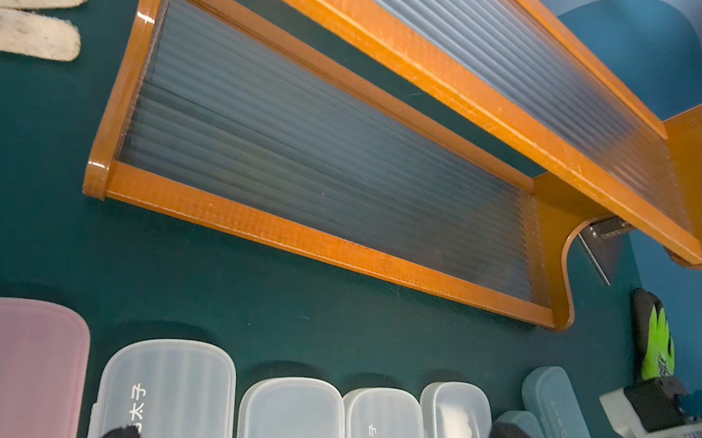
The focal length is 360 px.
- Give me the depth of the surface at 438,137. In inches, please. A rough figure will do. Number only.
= 16
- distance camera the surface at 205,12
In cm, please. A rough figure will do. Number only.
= 28
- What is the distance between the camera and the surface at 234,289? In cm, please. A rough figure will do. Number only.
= 24
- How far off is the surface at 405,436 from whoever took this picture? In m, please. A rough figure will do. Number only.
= 0.28
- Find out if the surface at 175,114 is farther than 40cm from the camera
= No
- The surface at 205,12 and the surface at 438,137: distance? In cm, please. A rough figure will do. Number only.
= 26
